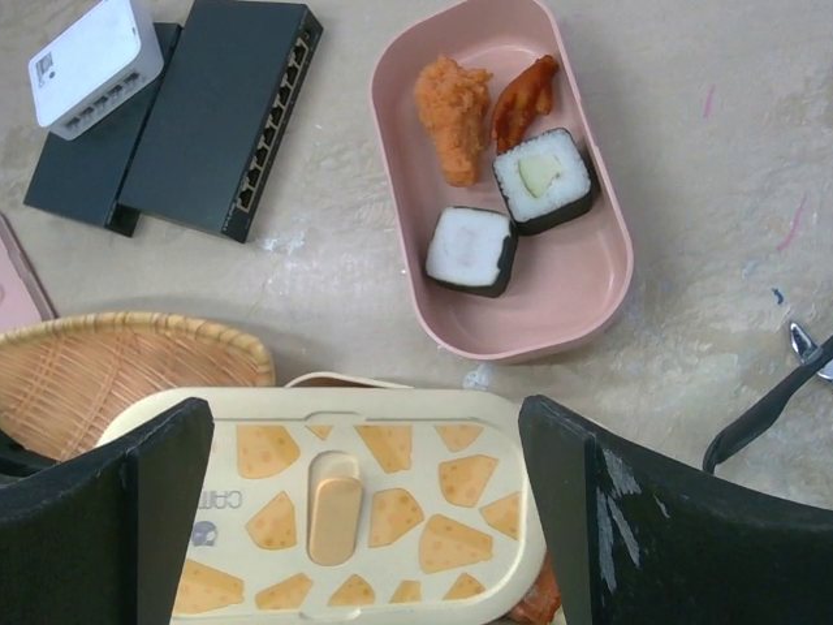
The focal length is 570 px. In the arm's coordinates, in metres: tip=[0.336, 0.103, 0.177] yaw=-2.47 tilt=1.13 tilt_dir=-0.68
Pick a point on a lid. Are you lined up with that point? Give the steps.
Lid: pixel (368, 520)
Where the gripper would land if it went straight down: (469, 441)
Offset right in the image: about -0.039 m
Offset up in the image: about -0.032 m
Image right, in the arm's axes = (cos(yaw), sin(yaw)) = (cos(-2.47), sin(-2.47)) = (-0.783, -0.622)
Image up, in the arm's axes = (-sin(yaw), cos(yaw)) = (0.622, -0.783)
Move = offset right * image right + offset up * image up = -0.039 * (-0.783, -0.622) + (-0.032) * (0.622, -0.783) = (0.011, 0.049) m
Target = tip + move = (0.336, 0.103) + (0.011, 0.049) = (0.347, 0.152) m
Length of the move = sqrt(0.011^2 + 0.049^2) = 0.050 m
Lined up (within 0.02 m)? 0.050 >= 0.02, so no
